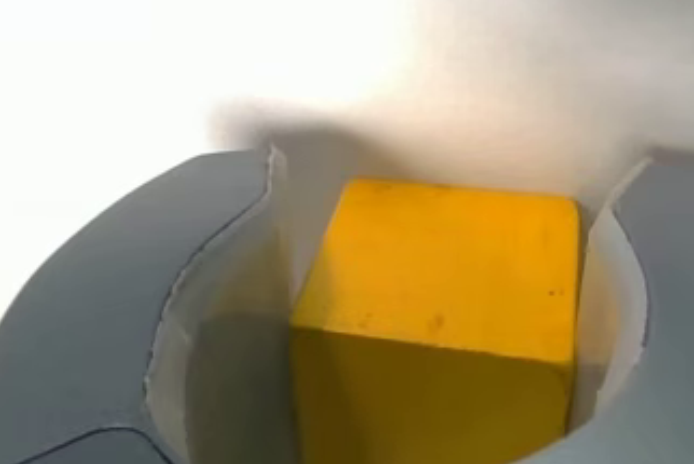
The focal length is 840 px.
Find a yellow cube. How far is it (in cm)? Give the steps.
Position in the image: (434, 316)
Edges: (291, 333), (573, 345)
Span in pixels = sqrt((573 - 291)^2 + (345 - 333)^2) = 282 px
Actual span ≈ 3.8 cm
Distance from the camera = focal length * actual span / span in pixels = 840 * 3.8 / 282 = 11.3 cm
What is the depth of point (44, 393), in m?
0.081
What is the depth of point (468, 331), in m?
0.116
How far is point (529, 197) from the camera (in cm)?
14.0
